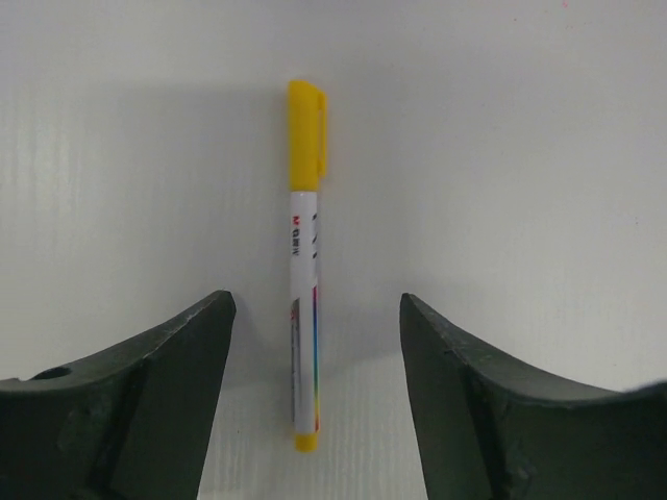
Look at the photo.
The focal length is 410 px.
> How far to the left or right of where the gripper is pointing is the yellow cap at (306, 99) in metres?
left by 0.012
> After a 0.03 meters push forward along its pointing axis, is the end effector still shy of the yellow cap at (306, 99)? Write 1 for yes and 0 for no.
1
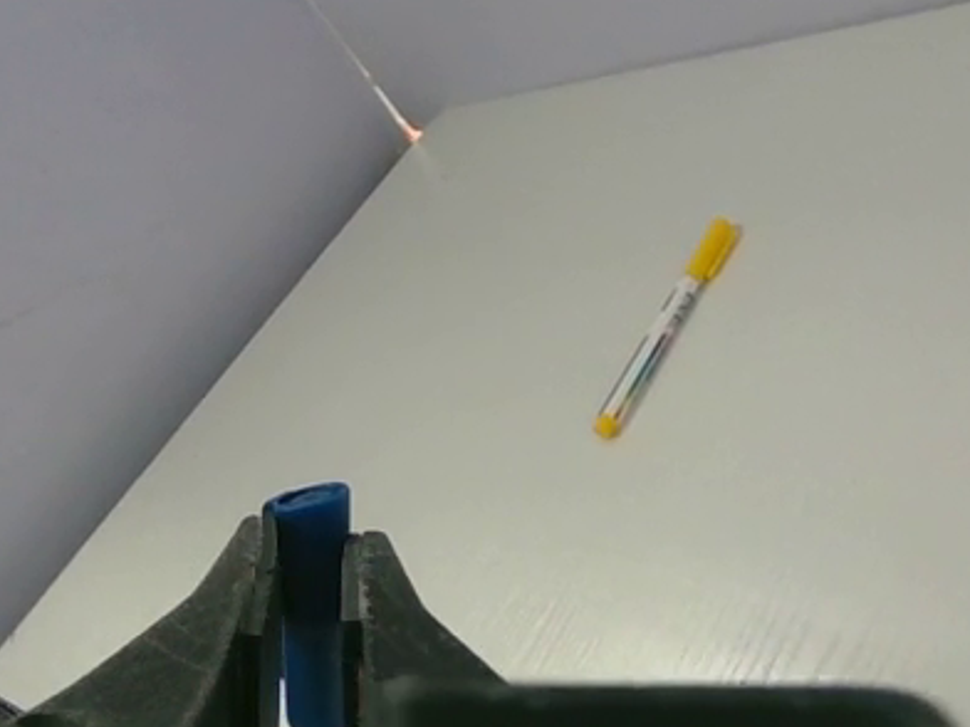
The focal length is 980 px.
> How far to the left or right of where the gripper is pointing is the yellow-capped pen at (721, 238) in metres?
right by 0.186
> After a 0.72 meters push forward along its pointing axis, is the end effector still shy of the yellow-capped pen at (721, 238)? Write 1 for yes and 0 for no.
0
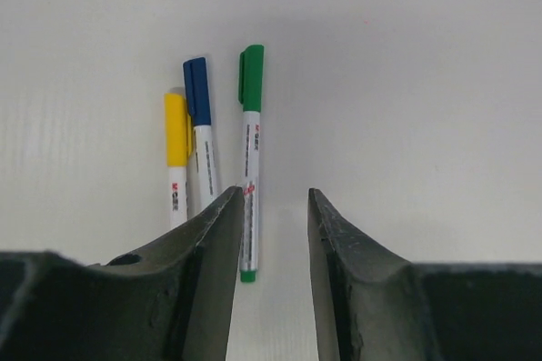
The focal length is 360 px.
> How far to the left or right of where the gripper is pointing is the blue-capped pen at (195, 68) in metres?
left by 0.058
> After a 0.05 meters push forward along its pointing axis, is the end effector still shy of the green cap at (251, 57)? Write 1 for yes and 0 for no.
1
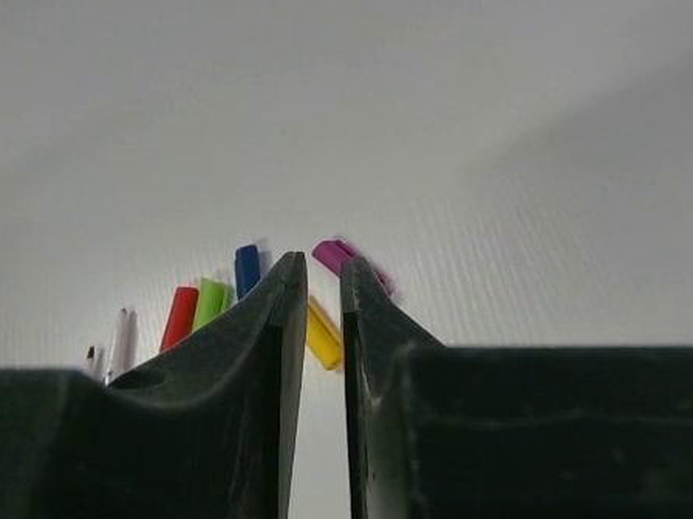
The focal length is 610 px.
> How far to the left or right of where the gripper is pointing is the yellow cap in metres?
left by 0.008
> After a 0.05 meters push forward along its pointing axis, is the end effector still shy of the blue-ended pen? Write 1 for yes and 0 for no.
1
